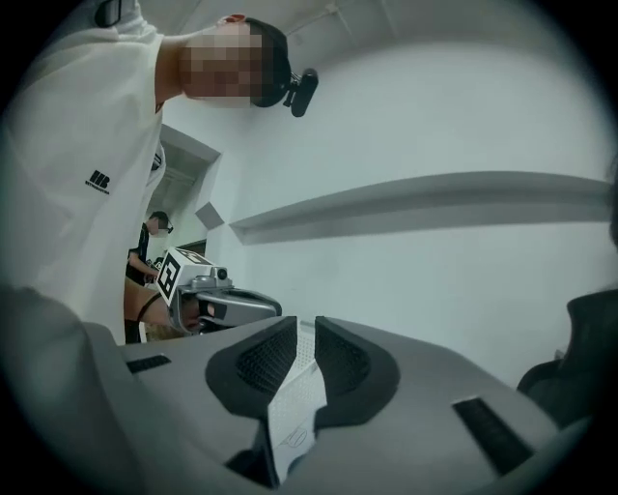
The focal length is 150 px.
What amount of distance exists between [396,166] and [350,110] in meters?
0.492

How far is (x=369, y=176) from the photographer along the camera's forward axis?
52.0 centimetres

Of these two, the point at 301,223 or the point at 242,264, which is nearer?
the point at 301,223

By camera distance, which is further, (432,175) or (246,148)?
(246,148)

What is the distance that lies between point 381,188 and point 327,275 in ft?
1.583

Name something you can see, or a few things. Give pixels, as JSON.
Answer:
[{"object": "white tissue", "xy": [295, 411]}]

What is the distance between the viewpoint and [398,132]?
47.0cm

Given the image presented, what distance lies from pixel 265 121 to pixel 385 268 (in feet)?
5.389

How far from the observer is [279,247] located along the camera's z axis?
95.4 centimetres

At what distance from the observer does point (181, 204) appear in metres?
3.144

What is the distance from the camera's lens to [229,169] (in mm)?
1112

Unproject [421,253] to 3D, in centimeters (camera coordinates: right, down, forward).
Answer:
(47.4, 5.2, 51.1)

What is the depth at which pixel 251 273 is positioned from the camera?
108.1 centimetres

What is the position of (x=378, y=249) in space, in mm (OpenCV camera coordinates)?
(318, 38, 616)

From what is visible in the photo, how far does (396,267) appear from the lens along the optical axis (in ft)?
1.839

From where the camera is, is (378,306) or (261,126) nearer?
(378,306)

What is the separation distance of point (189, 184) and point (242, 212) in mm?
2907

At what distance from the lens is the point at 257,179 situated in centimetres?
97.3
